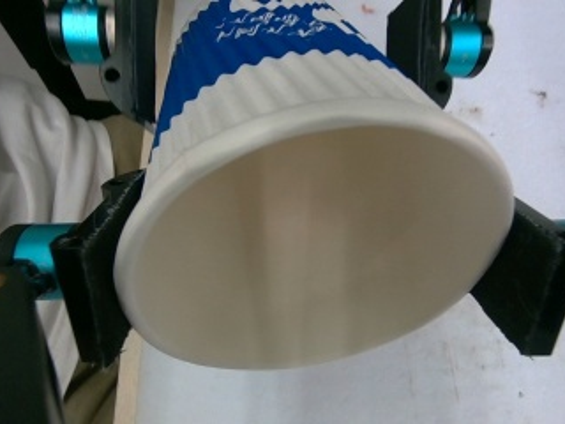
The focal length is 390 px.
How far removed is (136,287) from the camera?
0.240 ft

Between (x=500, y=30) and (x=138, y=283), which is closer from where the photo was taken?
(x=138, y=283)

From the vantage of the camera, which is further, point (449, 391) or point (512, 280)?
point (449, 391)

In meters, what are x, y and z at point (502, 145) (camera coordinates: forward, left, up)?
(0.252, -0.142, 0.043)

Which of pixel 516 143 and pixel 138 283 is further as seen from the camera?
pixel 516 143

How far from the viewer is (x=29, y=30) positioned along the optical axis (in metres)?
0.380

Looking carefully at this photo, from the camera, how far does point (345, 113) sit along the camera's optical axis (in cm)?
5.5

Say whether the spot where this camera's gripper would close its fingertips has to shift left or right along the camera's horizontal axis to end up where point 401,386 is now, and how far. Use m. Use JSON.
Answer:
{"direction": "right", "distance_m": 0.056}

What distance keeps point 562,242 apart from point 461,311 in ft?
0.530

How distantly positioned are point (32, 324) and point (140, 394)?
16.1cm

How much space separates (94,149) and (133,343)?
184 millimetres

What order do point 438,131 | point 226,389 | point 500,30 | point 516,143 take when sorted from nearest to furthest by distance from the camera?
1. point 438,131
2. point 226,389
3. point 516,143
4. point 500,30

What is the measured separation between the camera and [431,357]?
0.673 feet

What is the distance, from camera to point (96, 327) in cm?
7.2

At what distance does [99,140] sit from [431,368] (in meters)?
0.304

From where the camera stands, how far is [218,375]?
0.649 feet

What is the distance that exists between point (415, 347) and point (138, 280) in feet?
0.579

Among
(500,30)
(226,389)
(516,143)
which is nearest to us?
(226,389)

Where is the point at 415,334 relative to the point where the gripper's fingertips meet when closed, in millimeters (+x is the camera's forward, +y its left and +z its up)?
(96, -67, -60)

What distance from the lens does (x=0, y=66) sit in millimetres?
970

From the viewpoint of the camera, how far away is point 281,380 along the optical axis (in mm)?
198

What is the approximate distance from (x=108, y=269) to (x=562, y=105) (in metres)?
0.306

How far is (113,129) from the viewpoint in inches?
13.51

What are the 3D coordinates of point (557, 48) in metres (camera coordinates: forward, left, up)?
(0.282, -0.199, 0.119)

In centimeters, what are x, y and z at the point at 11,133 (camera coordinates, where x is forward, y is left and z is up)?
(27.1, 19.8, 5.7)

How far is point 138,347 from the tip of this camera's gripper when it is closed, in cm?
13.7

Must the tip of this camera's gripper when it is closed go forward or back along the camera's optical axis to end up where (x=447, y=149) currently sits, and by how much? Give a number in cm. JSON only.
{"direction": "back", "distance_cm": 4.7}
